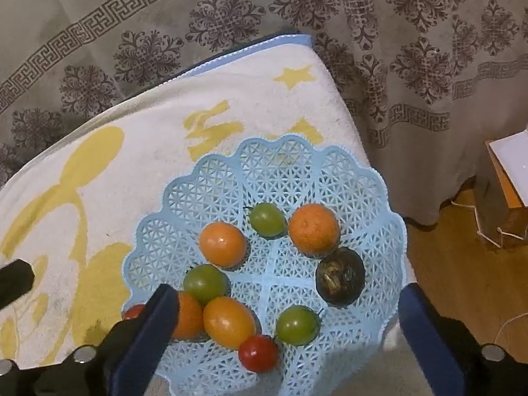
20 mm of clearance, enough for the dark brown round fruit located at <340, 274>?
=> nope
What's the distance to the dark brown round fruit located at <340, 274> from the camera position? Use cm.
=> Maybe 20.7 cm.
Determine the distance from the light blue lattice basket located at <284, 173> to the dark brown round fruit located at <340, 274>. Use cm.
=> 10.7 cm or so.
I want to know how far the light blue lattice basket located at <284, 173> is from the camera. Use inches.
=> The light blue lattice basket located at <284, 173> sits about 10.8 in away.
